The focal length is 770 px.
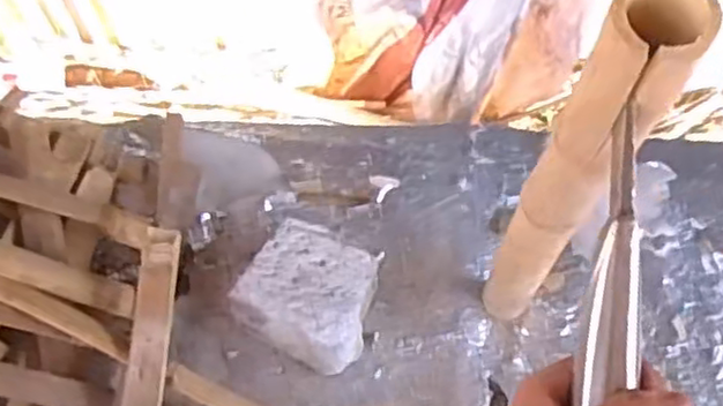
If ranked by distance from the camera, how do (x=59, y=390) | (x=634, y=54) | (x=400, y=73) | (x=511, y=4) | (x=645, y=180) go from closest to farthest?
(x=634, y=54)
(x=59, y=390)
(x=645, y=180)
(x=511, y=4)
(x=400, y=73)

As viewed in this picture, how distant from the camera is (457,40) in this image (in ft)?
4.586

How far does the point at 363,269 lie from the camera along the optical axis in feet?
2.508

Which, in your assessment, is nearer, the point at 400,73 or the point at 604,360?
the point at 604,360

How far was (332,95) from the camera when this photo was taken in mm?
1628

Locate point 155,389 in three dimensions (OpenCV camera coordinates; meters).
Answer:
(-0.189, 0.171, 0.706)

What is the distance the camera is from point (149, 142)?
0.971 m

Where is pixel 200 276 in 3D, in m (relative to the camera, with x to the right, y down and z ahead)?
(-0.177, 0.081, 0.849)

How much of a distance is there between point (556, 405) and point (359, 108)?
1.252 m

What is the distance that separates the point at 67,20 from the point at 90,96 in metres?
0.268

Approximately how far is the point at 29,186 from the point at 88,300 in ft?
0.477

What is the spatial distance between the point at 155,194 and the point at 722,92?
1.218 meters

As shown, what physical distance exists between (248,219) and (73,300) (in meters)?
0.222

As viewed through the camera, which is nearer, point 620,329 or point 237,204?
point 620,329

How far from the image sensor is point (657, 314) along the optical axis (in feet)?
2.652

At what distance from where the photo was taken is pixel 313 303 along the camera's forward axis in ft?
2.439

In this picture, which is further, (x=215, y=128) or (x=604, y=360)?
(x=215, y=128)

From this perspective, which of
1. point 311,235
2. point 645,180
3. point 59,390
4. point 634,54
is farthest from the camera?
point 645,180

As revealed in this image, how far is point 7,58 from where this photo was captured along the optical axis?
1.820 metres

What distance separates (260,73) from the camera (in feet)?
5.716

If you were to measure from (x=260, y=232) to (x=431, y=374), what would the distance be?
0.840 feet

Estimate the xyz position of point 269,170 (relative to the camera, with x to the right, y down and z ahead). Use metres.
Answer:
(-0.112, -0.040, 0.945)

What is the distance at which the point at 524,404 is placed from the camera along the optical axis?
380 mm
